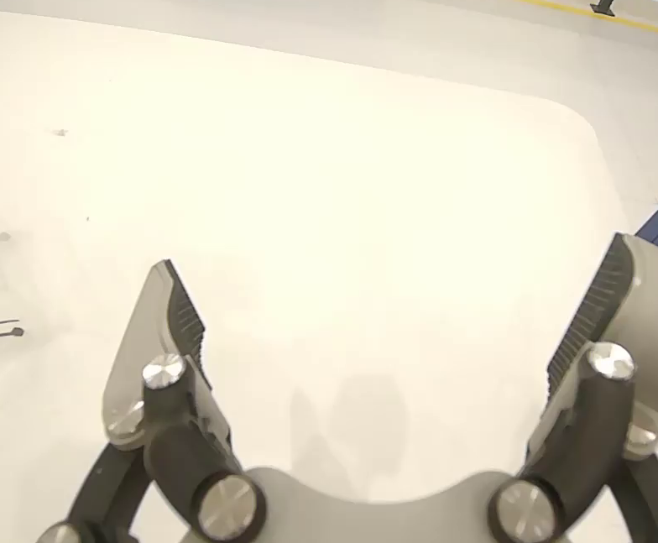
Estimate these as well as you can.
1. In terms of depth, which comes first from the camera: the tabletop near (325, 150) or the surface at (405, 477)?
surface at (405, 477)
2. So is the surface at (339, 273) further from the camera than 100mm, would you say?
Yes.
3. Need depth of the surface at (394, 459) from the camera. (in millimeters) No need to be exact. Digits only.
207
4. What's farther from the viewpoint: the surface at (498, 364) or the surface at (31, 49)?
surface at (31, 49)
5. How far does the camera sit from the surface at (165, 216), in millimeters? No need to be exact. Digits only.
291
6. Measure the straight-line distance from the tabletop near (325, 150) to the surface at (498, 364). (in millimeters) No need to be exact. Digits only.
214
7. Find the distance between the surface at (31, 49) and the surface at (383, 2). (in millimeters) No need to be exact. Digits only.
2209
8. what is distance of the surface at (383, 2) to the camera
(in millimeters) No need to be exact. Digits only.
2089
